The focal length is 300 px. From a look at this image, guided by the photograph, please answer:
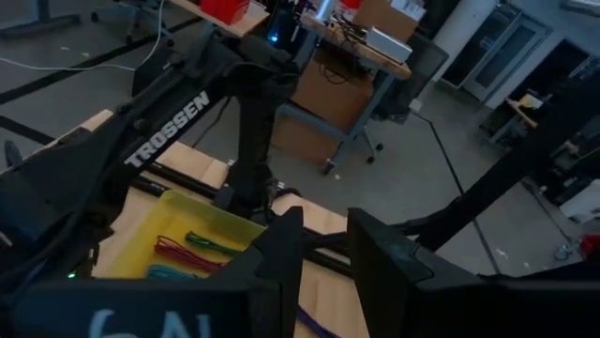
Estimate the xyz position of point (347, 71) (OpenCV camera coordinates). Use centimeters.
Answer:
(31.9, -70.2, 213.2)

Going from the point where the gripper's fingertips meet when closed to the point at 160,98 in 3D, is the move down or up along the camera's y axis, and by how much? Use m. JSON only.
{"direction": "up", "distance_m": 0.084}

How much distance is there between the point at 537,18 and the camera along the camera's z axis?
4997 mm

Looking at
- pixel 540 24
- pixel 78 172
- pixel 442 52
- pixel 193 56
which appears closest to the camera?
pixel 78 172

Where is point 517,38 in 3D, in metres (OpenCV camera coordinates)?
(3.770, -2.324, 5.260)

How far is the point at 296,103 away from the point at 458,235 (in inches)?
74.40

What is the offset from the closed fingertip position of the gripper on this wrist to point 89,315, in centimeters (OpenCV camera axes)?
(-3.4, -0.3, -7.6)

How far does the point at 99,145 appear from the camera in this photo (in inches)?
9.52

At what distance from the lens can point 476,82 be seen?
19.093ft

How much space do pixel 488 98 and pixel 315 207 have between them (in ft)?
20.596

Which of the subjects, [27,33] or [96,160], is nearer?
[96,160]

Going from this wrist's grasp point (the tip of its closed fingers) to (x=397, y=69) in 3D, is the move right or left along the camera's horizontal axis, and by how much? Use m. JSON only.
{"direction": "right", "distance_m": 0.592}

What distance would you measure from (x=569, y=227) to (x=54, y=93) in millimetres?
5699

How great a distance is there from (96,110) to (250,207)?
181.3 centimetres

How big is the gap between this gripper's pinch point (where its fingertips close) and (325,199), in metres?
2.170

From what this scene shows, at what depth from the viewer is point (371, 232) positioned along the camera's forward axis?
0.275ft

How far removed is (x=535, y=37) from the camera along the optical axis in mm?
5120

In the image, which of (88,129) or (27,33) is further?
(27,33)

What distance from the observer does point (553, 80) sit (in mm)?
5167

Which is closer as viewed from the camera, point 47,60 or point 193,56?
point 193,56

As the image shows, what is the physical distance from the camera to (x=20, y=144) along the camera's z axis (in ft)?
4.986

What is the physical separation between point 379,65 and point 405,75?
0.180 metres

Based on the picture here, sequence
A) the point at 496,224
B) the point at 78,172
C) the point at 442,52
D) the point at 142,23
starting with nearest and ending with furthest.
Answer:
the point at 78,172 → the point at 442,52 → the point at 142,23 → the point at 496,224

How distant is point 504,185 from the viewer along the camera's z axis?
496 millimetres

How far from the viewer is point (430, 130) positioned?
4.557 m

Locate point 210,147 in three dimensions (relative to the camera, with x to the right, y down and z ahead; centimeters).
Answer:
(-65.6, -17.1, 217.8)

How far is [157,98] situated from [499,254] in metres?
3.313
